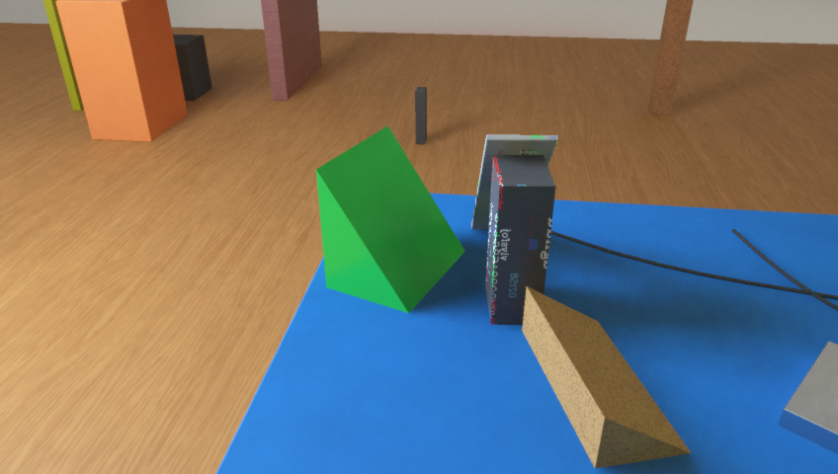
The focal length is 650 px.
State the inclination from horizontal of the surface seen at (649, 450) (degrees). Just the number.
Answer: 90
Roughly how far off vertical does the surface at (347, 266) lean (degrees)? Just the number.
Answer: 0
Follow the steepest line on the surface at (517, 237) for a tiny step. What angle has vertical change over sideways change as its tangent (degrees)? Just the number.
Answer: 90
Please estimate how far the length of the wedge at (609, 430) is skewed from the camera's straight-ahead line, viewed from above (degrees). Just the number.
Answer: 11
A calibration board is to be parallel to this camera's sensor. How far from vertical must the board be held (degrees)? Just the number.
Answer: 29
